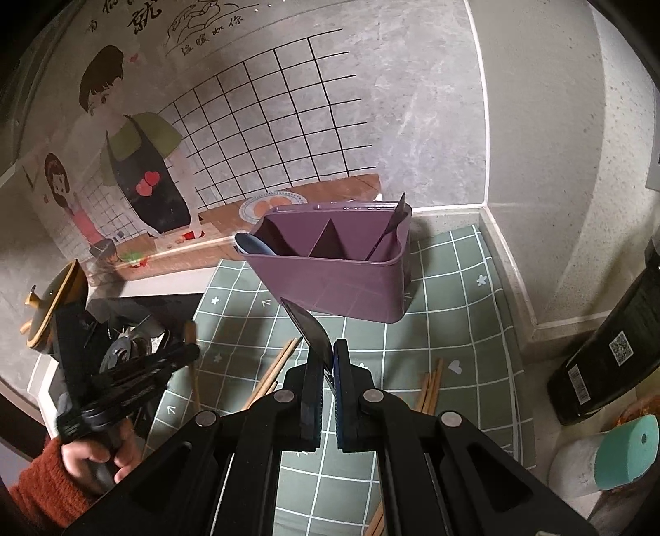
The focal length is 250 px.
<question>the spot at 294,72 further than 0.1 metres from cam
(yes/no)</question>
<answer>yes</answer>
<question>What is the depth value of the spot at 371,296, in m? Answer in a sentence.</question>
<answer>I'd say 0.256 metres.</answer>
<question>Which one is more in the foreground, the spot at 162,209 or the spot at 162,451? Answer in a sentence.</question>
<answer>The spot at 162,451 sits closer.</answer>
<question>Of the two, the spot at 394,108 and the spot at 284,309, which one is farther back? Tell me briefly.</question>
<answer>The spot at 284,309, by depth.</answer>
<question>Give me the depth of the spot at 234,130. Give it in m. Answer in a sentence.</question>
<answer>It's about 0.278 metres away.</answer>
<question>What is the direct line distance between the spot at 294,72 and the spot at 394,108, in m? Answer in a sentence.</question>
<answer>They're about 0.122 metres apart.</answer>
